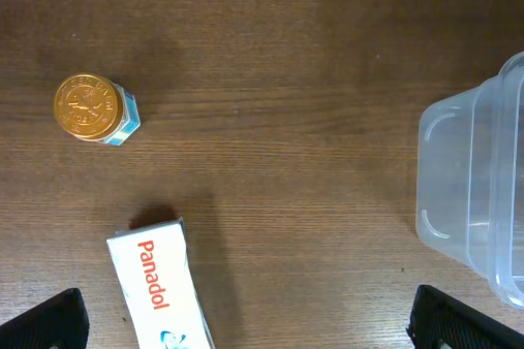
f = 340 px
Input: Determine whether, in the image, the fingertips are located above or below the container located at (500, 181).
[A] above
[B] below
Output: B
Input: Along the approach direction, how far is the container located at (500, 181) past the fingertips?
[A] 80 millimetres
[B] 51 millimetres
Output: A
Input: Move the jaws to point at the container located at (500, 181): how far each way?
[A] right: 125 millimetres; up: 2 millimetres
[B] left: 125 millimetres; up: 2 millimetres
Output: A
